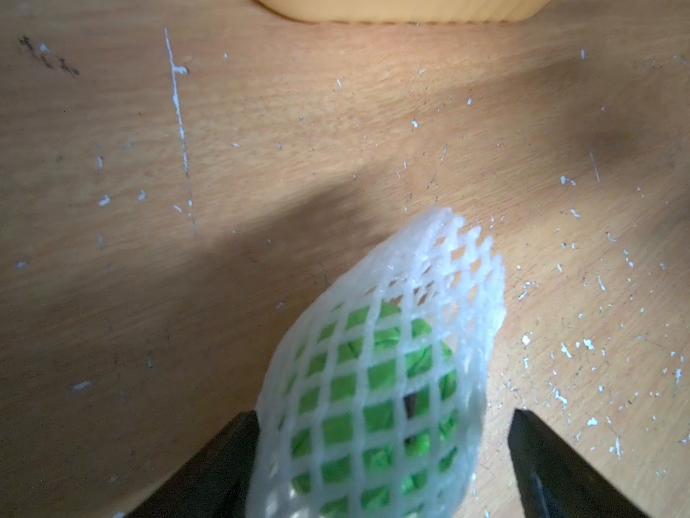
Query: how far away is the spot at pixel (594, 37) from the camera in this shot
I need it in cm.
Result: 22.8 cm.
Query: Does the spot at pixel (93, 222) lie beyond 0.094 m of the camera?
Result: Yes.
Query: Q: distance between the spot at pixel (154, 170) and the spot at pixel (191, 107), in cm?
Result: 3.1 cm.
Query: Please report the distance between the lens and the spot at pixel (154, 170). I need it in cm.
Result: 13.0 cm.
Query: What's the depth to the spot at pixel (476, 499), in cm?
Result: 15.4 cm.
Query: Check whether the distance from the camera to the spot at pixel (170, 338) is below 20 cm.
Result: Yes.
